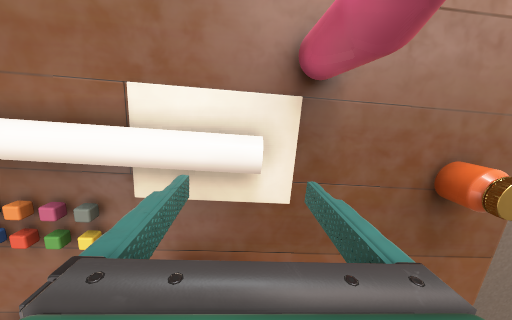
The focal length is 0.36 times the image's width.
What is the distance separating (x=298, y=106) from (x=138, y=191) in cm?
29.1

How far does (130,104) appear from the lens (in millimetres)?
291

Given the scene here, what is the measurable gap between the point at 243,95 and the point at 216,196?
0.169 meters

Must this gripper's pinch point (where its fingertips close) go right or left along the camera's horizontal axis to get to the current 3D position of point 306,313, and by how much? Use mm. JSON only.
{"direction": "right", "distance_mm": 22}

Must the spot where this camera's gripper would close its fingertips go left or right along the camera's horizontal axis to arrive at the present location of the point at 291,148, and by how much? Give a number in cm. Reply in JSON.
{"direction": "right", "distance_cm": 6.5}

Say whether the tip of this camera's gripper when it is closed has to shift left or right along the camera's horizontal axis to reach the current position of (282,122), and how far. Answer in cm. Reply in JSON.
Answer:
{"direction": "right", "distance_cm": 4.9}

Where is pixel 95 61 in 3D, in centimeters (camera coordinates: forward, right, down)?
(27.8, -22.6, -13.9)

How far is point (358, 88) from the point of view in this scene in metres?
0.309

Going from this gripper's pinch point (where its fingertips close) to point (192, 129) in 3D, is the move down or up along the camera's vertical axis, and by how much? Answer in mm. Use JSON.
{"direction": "up", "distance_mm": 77}

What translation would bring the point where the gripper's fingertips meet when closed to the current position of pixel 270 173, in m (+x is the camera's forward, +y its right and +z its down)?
(0.123, 0.032, -0.008)

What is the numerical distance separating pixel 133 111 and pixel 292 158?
254mm

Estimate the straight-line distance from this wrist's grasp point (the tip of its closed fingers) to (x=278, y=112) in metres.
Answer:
0.151

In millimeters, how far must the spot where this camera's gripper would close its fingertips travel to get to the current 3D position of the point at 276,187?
138

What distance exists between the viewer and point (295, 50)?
0.290 metres

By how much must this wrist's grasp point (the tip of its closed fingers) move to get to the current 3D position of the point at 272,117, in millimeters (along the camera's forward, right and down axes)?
(102, 33, -97)

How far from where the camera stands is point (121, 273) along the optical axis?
0.207ft

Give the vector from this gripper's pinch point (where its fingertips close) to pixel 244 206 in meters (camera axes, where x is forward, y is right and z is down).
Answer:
(0.138, -0.013, 0.051)

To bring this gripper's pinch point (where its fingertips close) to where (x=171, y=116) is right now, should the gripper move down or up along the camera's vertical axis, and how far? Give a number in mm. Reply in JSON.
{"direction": "up", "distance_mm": 96}

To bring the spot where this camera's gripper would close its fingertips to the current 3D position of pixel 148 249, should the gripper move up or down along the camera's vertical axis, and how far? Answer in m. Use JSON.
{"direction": "down", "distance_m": 0.021}

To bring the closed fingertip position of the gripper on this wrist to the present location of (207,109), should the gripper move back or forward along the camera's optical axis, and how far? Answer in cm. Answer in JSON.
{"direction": "forward", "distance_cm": 9.3}
